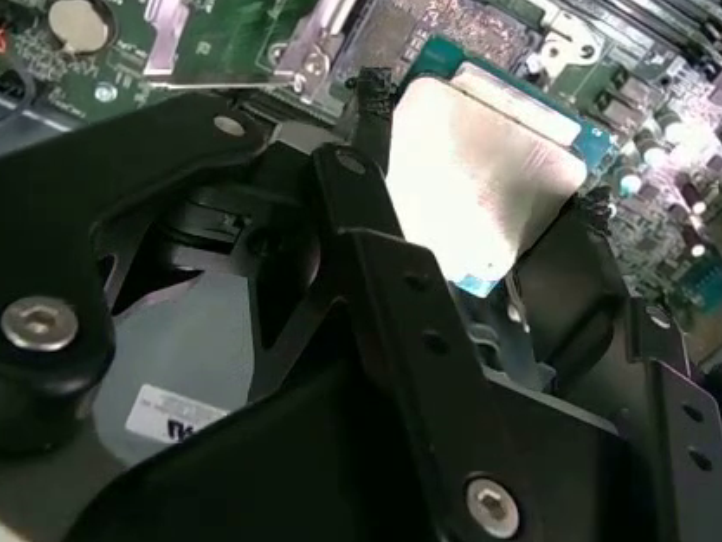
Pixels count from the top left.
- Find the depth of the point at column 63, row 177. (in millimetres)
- About 81 millimetres
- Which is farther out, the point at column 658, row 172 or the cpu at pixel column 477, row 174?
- The point at column 658, row 172
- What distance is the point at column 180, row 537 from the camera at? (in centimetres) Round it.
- About 6 centimetres
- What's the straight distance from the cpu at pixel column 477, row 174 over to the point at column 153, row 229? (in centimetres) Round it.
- About 7 centimetres
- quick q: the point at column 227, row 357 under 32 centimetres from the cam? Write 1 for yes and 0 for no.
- 1
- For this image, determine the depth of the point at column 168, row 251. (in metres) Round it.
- About 0.10 metres
